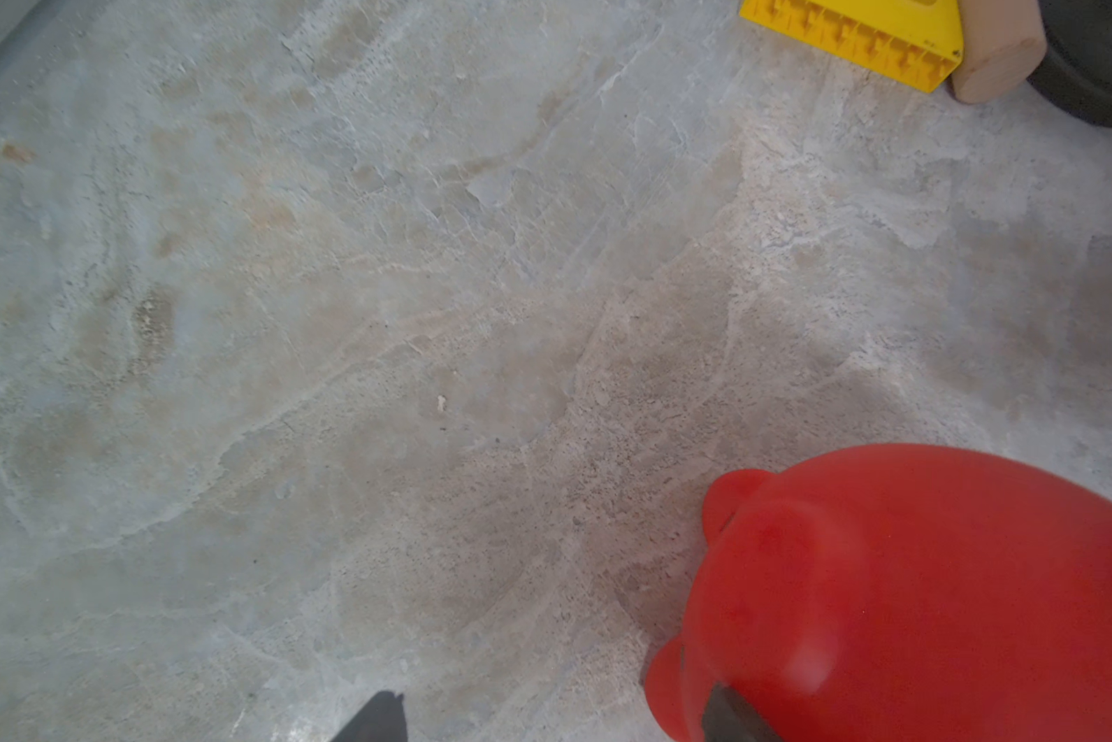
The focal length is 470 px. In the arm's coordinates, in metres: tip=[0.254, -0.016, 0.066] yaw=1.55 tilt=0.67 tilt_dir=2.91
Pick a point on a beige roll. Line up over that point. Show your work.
Beige roll: pixel (1020, 48)
Going straight down, the gripper lands at: (530, 642)
Error right in the image ~ 0.196 m
Error up in the image ~ 0.214 m
Image right, in the arm's axes = (cos(yaw), sin(yaw)) = (cos(1.55), sin(1.55)) = (0.021, 1.000)
Image up, in the arm's axes = (-sin(yaw), cos(yaw)) = (-1.000, 0.021)
Move = error right * image right + error up * image up = 0.196 * (0.021, 1.000) + 0.214 * (-1.000, 0.021) = (-0.210, 0.200) m
Target = tip + move = (0.254, -0.016) + (-0.210, 0.200) = (0.044, 0.184) m
Distance to move = sqrt((-0.210)**2 + 0.200**2) = 0.290 m
Lined up before moving (within 0.02 m)? 0.290 >= 0.02, so no
